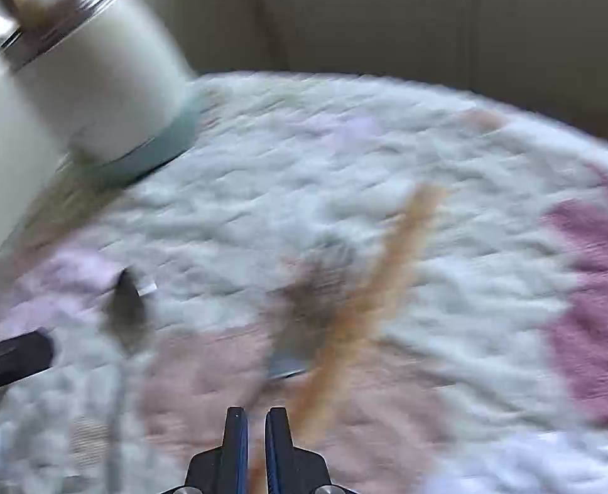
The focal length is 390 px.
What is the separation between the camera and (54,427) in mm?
170

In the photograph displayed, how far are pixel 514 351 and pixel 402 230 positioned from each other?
8.0 cm

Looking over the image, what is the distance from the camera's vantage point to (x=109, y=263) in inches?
8.92

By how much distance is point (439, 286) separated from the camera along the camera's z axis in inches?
6.96

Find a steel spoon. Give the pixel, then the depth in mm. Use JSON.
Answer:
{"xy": [127, 310], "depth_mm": 203}

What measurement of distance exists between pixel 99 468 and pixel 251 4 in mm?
881

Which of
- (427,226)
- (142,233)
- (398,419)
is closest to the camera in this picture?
(398,419)

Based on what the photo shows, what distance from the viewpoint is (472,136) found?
21.7 centimetres

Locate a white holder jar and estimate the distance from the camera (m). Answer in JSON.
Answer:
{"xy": [114, 84], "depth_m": 0.197}

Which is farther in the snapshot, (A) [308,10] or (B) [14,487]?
(A) [308,10]

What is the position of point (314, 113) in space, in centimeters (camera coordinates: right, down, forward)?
(1.0, -9.2, 25.6)

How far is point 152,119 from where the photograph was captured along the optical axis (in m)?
0.227

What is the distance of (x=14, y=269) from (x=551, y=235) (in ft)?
1.220

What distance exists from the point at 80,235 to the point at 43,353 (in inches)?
5.05

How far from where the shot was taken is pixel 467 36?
63.5 centimetres

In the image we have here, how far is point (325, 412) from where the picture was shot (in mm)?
154

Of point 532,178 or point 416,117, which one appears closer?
point 532,178

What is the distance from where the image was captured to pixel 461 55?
67.8 centimetres

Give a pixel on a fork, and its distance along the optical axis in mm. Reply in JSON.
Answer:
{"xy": [308, 316], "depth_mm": 180}

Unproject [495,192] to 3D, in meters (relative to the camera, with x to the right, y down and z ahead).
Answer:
(0.107, -0.034, 0.197)
